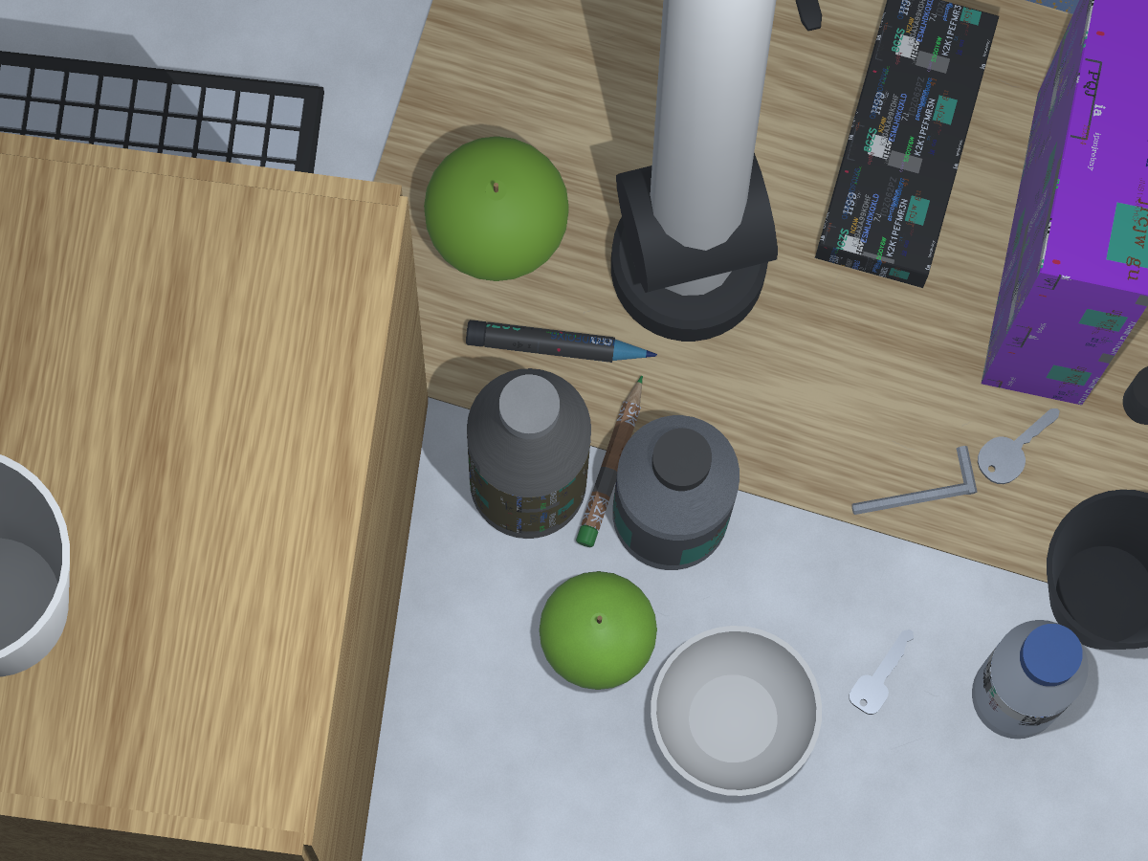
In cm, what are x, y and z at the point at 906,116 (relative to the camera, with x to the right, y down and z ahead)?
(18.2, -17.2, 205.6)

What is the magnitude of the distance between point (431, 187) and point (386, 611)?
0.249 m

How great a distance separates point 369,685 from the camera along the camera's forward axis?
6.087 feet

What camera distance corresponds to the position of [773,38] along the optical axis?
6.872ft

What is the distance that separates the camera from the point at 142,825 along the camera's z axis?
1.592 metres

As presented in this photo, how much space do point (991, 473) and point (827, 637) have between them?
12.7 cm

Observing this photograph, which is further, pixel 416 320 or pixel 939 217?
pixel 939 217

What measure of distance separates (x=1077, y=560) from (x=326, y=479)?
55.5 centimetres

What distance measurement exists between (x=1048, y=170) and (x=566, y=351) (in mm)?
297

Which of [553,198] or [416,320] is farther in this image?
[553,198]

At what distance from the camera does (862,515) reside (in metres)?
2.036

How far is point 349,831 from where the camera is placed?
1.851m

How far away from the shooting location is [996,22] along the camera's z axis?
6.786 ft

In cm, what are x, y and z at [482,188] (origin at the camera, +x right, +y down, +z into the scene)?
(-4.9, -12.9, 199.8)

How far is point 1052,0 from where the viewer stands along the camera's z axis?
3020mm

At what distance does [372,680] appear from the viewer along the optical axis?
187.4cm
